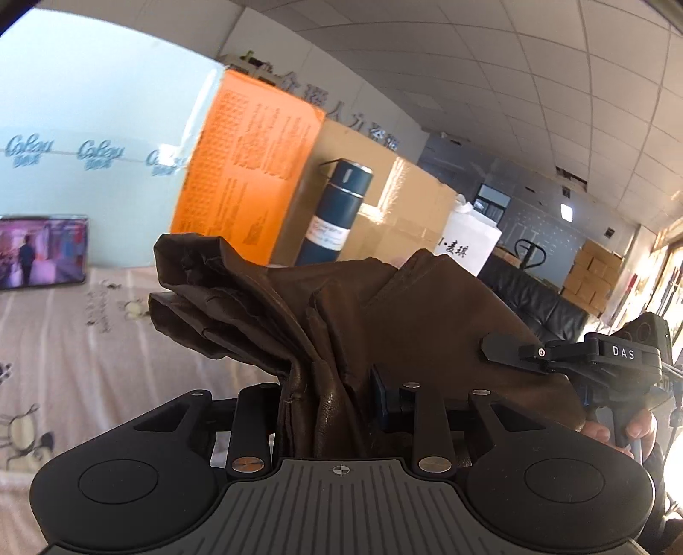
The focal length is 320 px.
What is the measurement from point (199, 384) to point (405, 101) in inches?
204.38

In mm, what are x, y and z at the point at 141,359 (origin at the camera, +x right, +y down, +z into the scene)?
(-145, 49, 195)

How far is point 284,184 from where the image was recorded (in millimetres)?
450

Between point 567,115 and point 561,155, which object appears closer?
point 567,115

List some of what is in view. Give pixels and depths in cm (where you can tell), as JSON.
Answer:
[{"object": "tablet", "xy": [41, 252]}, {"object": "blue flask", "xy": [337, 209], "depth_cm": 45.4}, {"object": "orange box", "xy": [248, 171], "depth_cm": 41.0}, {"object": "pale blue panel", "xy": [98, 141], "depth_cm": 21.1}, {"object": "patterned bed sheet", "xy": [64, 342]}, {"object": "dark brown leather-like garment", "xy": [384, 316]}]

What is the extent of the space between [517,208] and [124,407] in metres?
5.821

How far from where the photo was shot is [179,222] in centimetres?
38.6

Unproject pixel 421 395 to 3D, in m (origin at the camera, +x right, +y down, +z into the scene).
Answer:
(0.024, 0.031, 0.091)

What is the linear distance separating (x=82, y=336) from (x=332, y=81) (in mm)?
4604

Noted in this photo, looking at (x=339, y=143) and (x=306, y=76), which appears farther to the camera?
(x=306, y=76)

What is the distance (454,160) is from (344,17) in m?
3.607

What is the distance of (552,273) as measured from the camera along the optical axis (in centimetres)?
433.0

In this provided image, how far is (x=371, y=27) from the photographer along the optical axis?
2.377m

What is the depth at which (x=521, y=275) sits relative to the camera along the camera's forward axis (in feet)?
5.339

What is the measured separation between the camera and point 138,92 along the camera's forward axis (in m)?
0.217

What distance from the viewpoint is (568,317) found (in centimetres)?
137.1

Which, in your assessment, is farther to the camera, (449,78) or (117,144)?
(449,78)

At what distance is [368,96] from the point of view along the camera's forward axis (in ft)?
13.837
